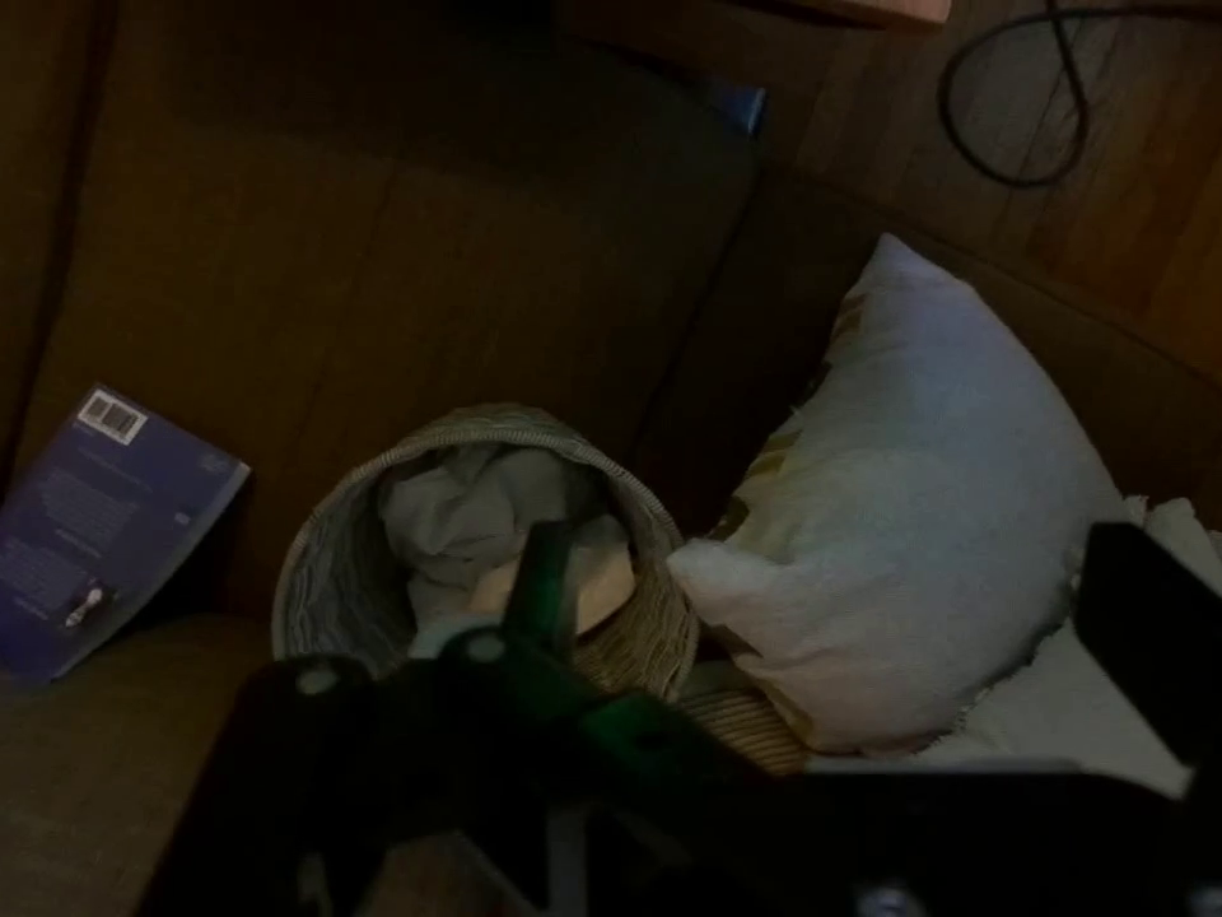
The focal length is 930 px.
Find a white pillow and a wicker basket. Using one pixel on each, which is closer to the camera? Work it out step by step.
White pillow: pixel (927, 492), depth ≈ 65.1 cm
Wicker basket: pixel (344, 613), depth ≈ 73.2 cm
Compare the depths: 65.1 < 73.2
Closer to the camera: white pillow
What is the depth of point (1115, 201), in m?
1.361
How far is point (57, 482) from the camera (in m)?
0.827
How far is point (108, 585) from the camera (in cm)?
80.5
